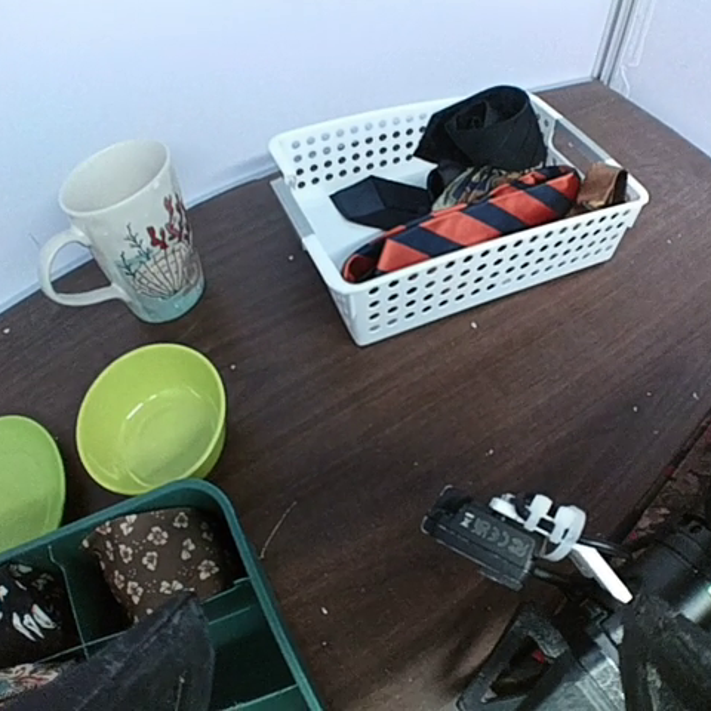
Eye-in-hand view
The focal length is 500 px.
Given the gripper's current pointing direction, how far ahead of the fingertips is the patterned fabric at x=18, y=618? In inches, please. I'd say 2.3 inches.
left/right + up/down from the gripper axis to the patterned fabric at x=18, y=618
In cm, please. It's 22.9 centimeters left and 12.7 centimeters down.
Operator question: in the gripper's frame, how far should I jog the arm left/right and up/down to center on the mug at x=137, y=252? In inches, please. The gripper should go 8.1 inches left and 1.3 inches up.
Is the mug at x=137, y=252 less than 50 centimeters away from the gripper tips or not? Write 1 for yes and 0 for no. 1
